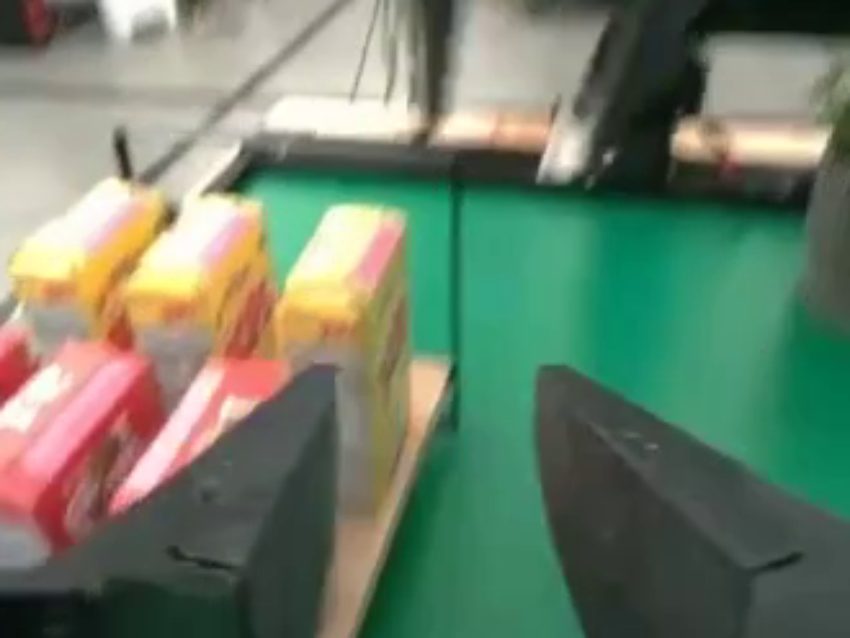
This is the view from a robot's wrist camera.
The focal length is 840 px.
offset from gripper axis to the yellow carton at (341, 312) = 0.020 metres left / 0.081 metres down
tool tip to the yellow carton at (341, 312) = 0.228 metres
